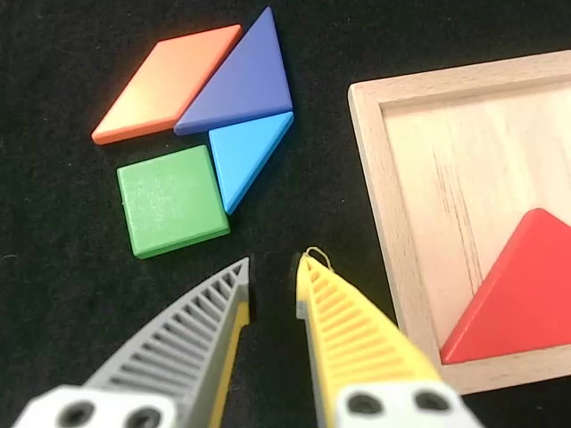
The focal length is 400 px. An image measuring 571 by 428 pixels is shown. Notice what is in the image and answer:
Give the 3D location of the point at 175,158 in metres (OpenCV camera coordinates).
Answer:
(-0.037, -0.019, 0.149)

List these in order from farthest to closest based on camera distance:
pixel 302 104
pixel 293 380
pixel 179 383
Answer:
1. pixel 302 104
2. pixel 293 380
3. pixel 179 383

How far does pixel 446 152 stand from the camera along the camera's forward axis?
0.525 ft

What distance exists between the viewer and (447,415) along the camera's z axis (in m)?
0.072

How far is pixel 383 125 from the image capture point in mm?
158

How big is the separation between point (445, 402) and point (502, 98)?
13.6 centimetres

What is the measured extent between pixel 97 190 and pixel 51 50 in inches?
2.59

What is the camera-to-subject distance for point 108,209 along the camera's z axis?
0.155 metres

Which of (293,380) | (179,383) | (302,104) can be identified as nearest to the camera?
(179,383)

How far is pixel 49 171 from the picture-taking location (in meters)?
0.158

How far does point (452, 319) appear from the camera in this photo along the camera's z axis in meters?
0.146

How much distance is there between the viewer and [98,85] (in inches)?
6.56

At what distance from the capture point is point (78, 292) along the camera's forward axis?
0.148m

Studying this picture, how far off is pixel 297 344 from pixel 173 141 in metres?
0.091

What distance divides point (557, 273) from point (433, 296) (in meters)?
0.044

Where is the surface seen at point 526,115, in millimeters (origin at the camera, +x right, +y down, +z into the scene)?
(101, -38, 164)

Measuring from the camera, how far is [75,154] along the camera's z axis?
0.160 m

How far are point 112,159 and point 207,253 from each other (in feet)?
0.174

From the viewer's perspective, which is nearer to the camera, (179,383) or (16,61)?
(179,383)

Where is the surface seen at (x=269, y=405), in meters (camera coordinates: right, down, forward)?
(-0.002, 0.068, 0.141)

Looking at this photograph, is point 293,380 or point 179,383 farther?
point 293,380

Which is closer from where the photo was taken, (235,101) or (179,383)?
(179,383)

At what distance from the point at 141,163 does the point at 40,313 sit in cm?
6.5
